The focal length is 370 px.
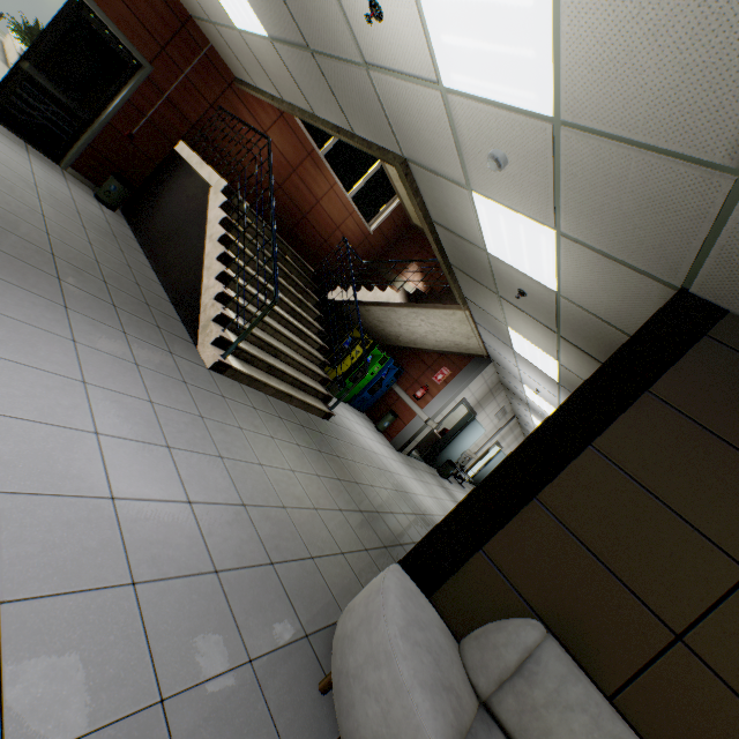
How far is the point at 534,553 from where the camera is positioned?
2.35 meters

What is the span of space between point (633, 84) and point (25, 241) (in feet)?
15.6

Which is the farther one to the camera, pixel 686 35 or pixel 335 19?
pixel 335 19

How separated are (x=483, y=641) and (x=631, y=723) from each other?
78cm

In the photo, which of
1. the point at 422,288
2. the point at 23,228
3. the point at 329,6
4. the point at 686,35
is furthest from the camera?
the point at 422,288

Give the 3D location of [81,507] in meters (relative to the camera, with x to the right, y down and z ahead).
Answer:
(-1.43, 0.68, 1.83)

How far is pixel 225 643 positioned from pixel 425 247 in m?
10.9

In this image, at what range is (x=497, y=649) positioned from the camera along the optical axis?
208cm

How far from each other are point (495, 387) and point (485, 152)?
8.66m

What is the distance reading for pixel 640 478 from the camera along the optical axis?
7.39 ft

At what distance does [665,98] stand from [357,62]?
274 cm

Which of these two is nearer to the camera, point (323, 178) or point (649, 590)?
point (649, 590)

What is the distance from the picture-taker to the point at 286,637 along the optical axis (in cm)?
217

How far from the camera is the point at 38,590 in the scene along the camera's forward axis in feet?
4.71

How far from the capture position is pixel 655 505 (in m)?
2.18

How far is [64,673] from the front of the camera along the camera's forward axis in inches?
51.3

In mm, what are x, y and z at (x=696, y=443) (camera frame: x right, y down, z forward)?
(1943, 442, 2193)

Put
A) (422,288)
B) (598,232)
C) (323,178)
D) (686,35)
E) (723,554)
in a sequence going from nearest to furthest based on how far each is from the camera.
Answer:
(686,35), (723,554), (598,232), (323,178), (422,288)

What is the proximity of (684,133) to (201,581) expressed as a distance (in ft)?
10.8

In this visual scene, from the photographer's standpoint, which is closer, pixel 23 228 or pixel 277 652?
pixel 277 652

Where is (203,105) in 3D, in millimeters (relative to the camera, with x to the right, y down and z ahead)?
(-3067, -4884, 6840)

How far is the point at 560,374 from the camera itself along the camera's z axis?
5.92m

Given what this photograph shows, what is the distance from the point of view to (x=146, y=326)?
13.0ft
